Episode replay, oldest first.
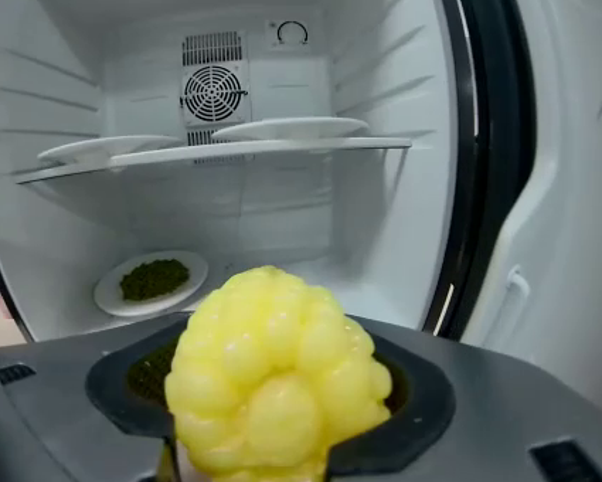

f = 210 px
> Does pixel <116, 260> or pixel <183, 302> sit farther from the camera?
Pixel <116, 260> sits farther back.
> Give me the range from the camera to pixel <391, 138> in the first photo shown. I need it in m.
It's roughly 0.159 meters from the lens.
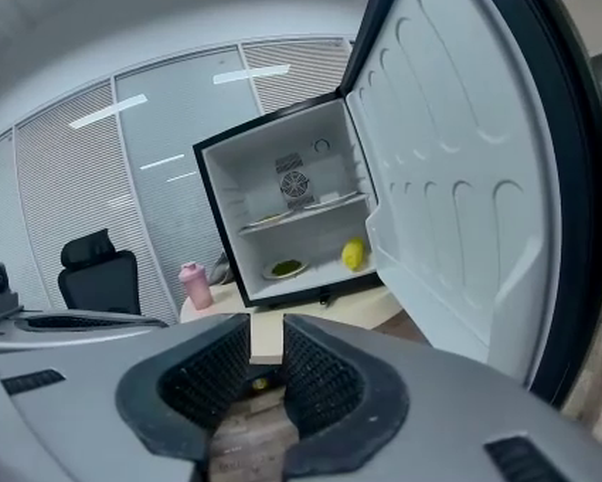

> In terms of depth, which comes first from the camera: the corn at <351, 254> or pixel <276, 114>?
Pixel <276, 114>, it seems.
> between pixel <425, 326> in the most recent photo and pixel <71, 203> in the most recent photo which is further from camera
That's pixel <71, 203> in the most recent photo.
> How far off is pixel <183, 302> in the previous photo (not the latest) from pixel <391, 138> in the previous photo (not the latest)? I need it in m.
Estimated: 0.258 meters.
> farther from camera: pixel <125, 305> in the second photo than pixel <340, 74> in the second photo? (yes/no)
No.
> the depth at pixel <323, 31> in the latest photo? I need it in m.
Around 1.537 meters.
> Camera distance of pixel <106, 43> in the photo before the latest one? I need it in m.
0.149 meters, roughly.
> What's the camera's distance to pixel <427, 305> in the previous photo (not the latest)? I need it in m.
0.172 meters or so.
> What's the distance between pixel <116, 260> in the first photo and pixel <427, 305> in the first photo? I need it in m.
I get 0.388 meters.
